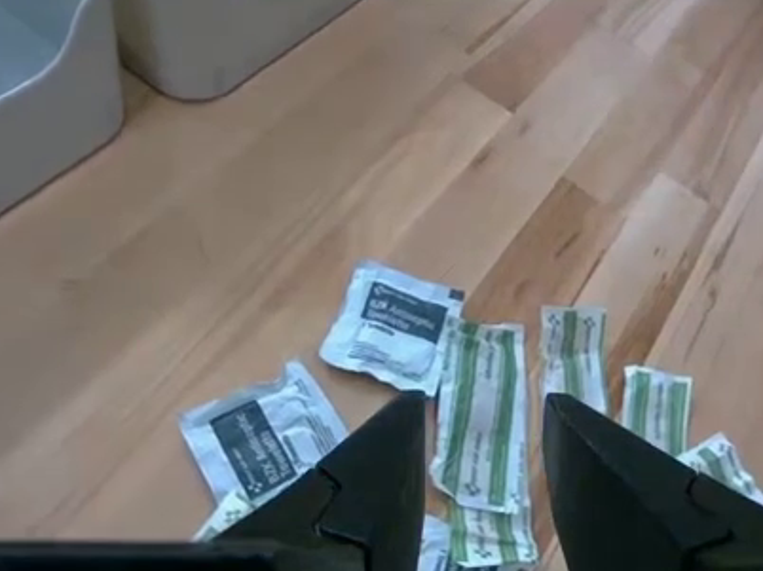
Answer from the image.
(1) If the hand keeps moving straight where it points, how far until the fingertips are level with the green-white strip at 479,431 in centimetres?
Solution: 13.3cm
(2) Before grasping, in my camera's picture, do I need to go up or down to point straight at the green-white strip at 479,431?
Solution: down
